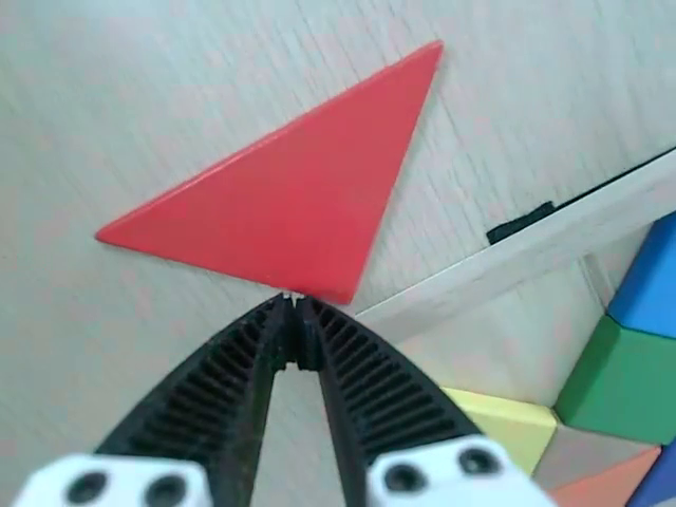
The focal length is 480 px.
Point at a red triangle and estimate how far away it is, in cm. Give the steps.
Position in the image: (285, 206)
Edge pixels: (267, 135), (355, 292)
Size in pixels = √((355 − 267)² + (292 − 135)²) = 180 px
Actual size ≈ 4.9 cm
Distance = focal length × actual size / size in pixels = 480 × 4.9 / 180 = 13.1 cm
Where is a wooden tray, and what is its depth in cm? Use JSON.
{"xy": [528, 254], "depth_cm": 13.2}
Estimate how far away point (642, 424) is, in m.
0.146
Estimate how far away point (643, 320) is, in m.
0.131
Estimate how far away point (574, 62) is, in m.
0.117
